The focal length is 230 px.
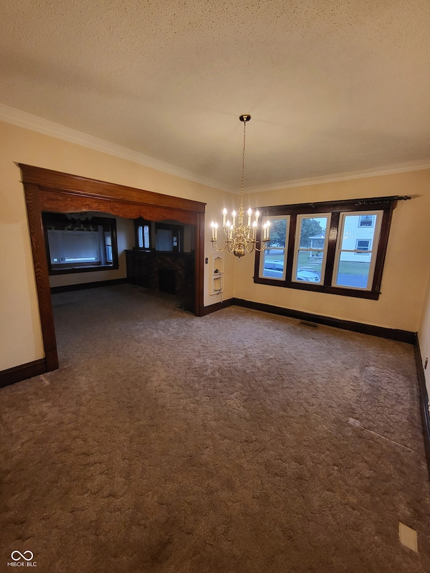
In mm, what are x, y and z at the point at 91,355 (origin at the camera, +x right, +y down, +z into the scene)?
(-1672, 929, 3092)

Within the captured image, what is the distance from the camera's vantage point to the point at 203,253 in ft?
14.8

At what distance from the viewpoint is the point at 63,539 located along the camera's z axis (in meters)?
1.19

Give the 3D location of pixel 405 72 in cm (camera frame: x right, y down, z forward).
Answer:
(135, -151, 161)

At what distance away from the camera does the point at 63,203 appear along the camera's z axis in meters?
2.66

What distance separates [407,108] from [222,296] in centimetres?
399

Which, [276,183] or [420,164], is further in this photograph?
[276,183]

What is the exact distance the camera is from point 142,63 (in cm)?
160

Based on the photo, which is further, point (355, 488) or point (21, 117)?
point (21, 117)

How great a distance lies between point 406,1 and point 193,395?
3.06 m

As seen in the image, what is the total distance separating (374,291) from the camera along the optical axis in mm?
3846

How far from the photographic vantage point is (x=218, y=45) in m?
1.44

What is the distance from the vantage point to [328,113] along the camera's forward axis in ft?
6.99

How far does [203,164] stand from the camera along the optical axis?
3.63 meters

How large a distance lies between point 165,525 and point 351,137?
3774mm

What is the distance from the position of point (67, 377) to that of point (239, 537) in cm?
230

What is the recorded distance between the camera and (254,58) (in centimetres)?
153

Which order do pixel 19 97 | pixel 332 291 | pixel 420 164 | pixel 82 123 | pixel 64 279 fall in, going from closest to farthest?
pixel 19 97 → pixel 82 123 → pixel 420 164 → pixel 332 291 → pixel 64 279

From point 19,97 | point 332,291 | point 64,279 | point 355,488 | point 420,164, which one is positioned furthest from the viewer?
point 64,279

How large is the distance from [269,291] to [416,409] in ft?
10.2

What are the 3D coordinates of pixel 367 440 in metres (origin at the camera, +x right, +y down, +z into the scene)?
(1.23, 1.25, 1.85)

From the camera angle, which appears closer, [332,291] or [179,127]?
[179,127]

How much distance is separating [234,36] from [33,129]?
225 cm
